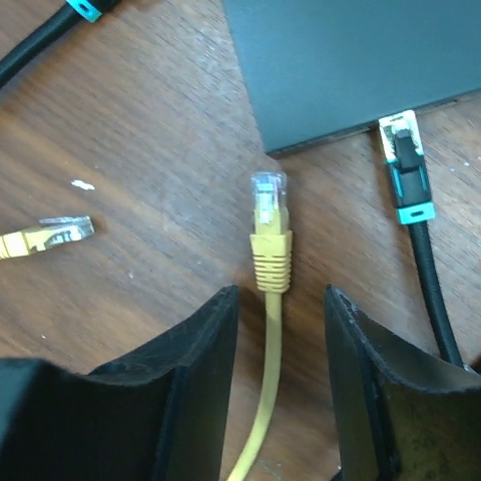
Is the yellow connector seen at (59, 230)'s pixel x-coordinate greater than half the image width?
no

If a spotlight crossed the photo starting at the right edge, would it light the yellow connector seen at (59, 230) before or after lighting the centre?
after

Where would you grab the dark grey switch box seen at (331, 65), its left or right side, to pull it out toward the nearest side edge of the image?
right

